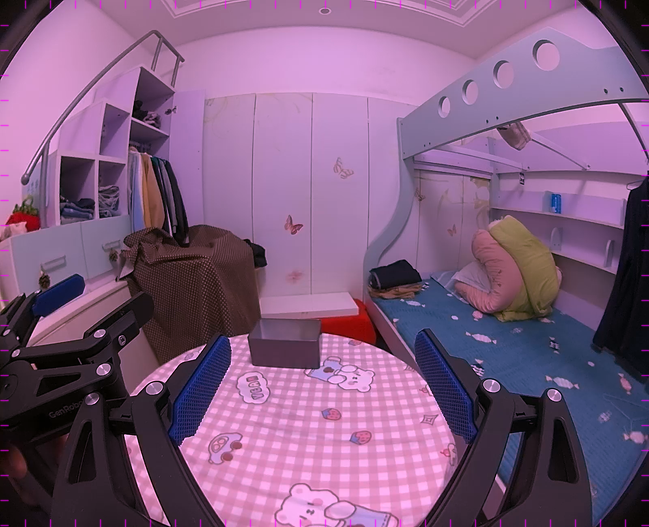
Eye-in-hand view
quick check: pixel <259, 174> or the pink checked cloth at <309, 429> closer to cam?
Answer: Weighing pixel <259, 174> against the pink checked cloth at <309, 429> for camera distance, the nearer is the pink checked cloth at <309, 429>.
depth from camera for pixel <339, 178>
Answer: The camera sees pixel <339, 178> at a depth of 5.5 feet.
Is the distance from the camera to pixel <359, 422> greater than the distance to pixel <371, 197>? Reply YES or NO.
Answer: NO
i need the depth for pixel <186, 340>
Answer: Measured from the camera, pixel <186, 340> is 3.3 feet away.
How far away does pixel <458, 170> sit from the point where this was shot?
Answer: In camera coordinates, pixel <458, 170> has a depth of 5.5 feet.
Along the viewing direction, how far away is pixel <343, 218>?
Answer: The depth of pixel <343, 218> is 5.7 feet.
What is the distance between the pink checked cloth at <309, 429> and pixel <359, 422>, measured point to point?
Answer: The actual distance between the pink checked cloth at <309, 429> and pixel <359, 422> is close to 0.3 feet.
